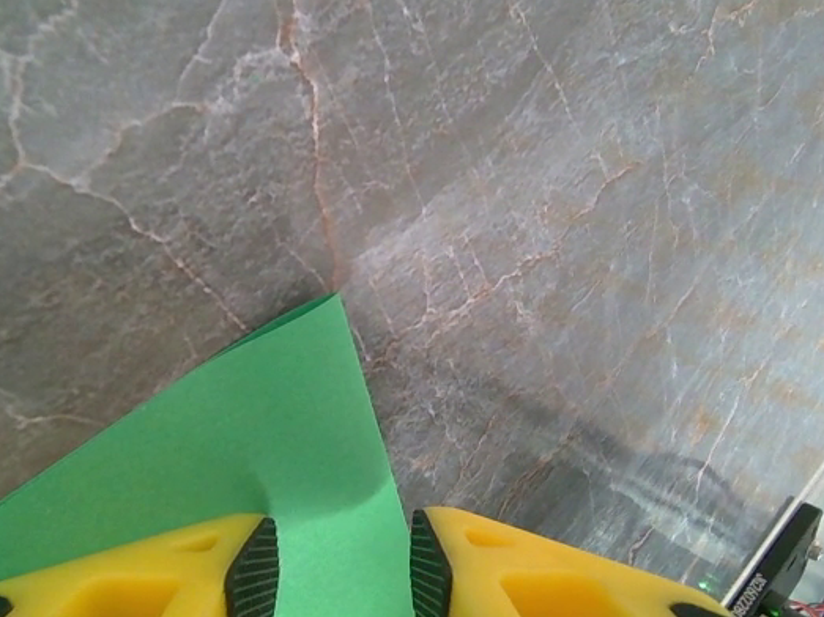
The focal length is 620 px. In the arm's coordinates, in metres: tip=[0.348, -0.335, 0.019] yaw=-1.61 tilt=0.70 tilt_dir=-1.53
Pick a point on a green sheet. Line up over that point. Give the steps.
Green sheet: at (268, 432)
Where the gripper would land: (310, 512)
Error right in the image ≈ -0.007 m
Error up in the image ≈ 0.019 m
Image right, in the arm's axes = (cos(yaw), sin(yaw)) = (cos(-1.61), sin(-1.61)) = (-0.039, -0.999)
Image up, in the arm's axes = (-sin(yaw), cos(yaw)) = (0.999, -0.039)
Move = error right × image right + error up × image up = -0.007 × (-0.039, -0.999) + 0.019 × (0.999, -0.039) = (0.019, 0.006) m
Goal = tip + move = (0.348, -0.335) + (0.019, 0.006) = (0.367, -0.329) m
Distance to move = √(0.019² + 0.006²) = 0.01992 m
Lined up to begin with (within 0.02 m)? 0.01992 < 0.02, so yes
